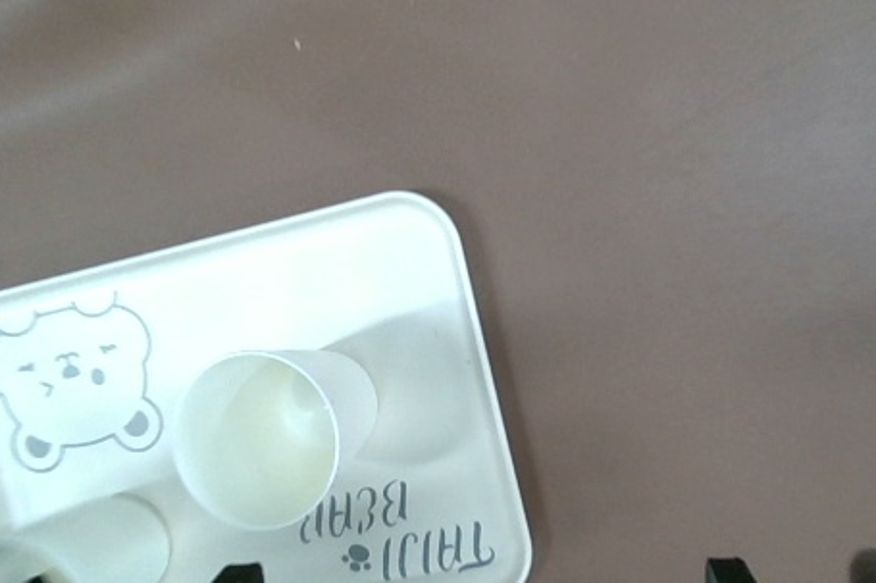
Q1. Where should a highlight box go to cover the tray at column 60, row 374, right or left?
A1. left

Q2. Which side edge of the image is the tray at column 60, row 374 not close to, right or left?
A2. right

